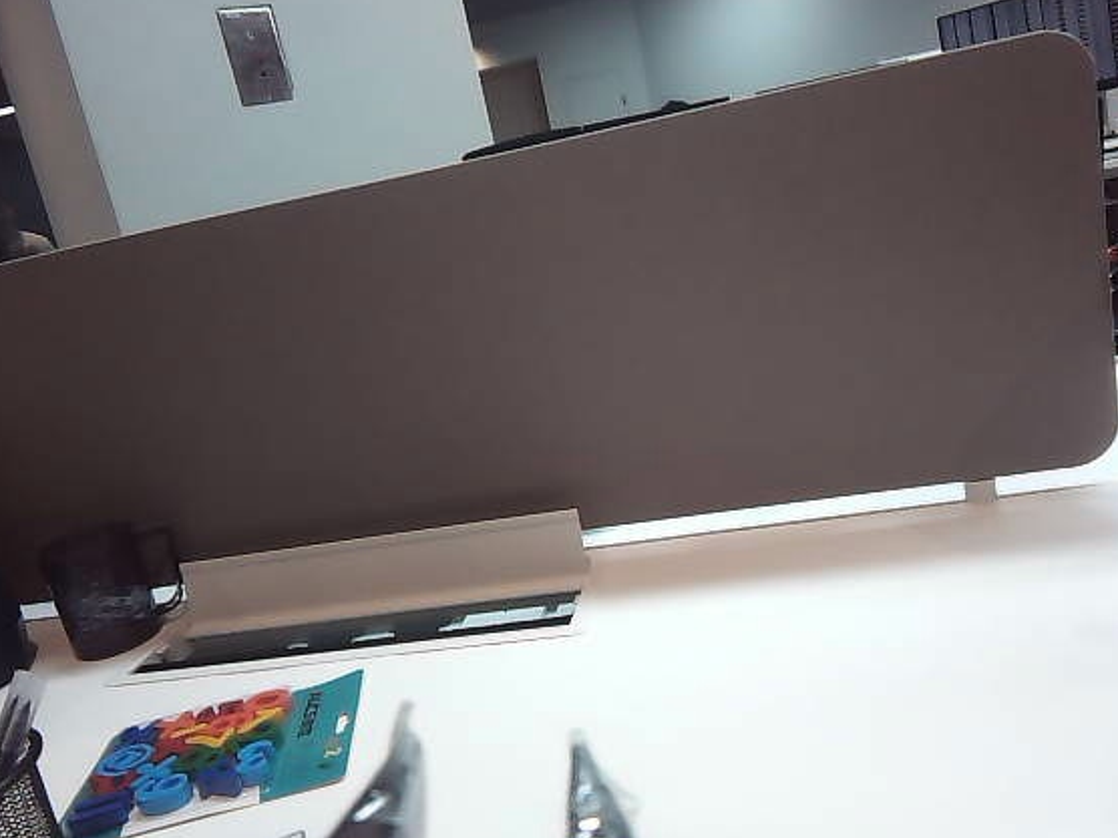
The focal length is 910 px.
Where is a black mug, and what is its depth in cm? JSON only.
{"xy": [97, 571], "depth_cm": 78.6}
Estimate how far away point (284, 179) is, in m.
2.239
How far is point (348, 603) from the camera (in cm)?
79.2
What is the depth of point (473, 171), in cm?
71.3
